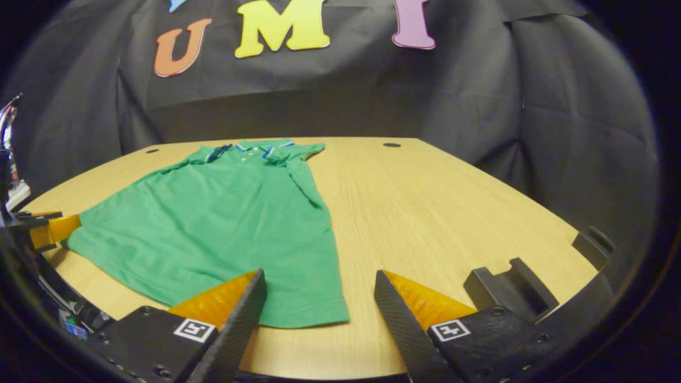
**So how far is the point at 360,236 from the point at 389,118 in mm? No need to be exact. Say it as you would aloud.**
six hundred millimetres

**So is the point at 360,236 further from the camera than 520 millimetres, would you say?**
nope

**If you measured straight from the point at 373,31 to the table at 445,217 with a ruler, what would you get in mm? No need to be exact. Say it as you would aloud.**
six hundred ninety-one millimetres

**Need the farther of the table at 445,217 and the point at 493,117 from the camera.**
the point at 493,117

**Depth to the point at 334,59, please. Answer in mm. No need to be exact. Say it as you would aloud.**
six hundred seven millimetres

**Tell me the distance from the viewpoint to the point at 174,171. Answer in mm. No need to be exact. Say it as you would aloud.**
three hundred eighty-nine millimetres

**Out of the point at 373,31 and the point at 495,213, which is closer in?**
the point at 495,213

**the depth at the point at 389,118 in mm? No need to be exact. Say it as you would aloud.**
seven hundred twenty-one millimetres

